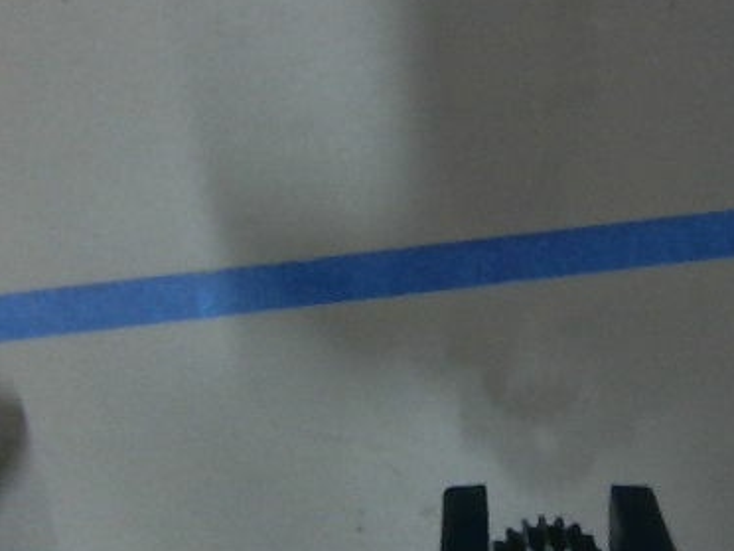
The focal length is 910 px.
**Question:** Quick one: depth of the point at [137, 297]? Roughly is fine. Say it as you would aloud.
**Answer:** Nineteen centimetres.

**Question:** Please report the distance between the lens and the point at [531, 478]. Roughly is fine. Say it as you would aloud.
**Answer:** Twenty centimetres.

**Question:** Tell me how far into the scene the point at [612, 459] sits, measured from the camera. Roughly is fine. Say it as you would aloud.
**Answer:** Nineteen centimetres.

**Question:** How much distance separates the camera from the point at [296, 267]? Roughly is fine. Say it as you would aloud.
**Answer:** Nineteen centimetres.

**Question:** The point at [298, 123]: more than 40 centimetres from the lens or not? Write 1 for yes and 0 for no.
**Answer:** 0

